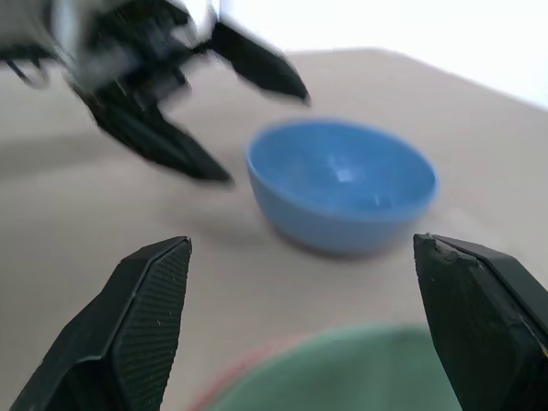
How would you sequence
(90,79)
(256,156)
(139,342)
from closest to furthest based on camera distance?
(139,342) → (90,79) → (256,156)

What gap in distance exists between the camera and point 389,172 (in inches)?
11.58

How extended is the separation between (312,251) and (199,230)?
0.08 m

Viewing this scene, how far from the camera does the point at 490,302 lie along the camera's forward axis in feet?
0.22

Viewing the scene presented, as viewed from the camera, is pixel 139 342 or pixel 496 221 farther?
pixel 496 221

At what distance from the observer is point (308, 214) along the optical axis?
0.21 meters

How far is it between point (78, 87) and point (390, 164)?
0.23 meters

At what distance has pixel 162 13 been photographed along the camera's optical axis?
0.638ft

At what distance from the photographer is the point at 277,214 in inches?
9.03

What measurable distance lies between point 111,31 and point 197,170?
84mm

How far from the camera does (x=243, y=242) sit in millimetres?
257

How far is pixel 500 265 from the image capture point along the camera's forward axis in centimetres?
7.1

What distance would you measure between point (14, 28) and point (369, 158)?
0.26 meters

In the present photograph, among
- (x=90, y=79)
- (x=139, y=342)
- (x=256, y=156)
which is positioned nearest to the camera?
(x=139, y=342)

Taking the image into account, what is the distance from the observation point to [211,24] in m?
0.22

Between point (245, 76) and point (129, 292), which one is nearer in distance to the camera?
point (129, 292)

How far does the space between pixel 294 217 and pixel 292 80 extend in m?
0.09

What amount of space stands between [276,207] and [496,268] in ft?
0.53

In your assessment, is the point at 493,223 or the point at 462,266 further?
the point at 493,223

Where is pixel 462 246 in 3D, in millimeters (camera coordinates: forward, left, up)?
(81, -42, -9)

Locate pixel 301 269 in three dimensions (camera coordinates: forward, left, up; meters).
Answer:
(0.244, -0.018, -0.043)

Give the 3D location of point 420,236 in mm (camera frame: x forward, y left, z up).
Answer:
(100, -40, -9)

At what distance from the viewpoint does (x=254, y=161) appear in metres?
0.25
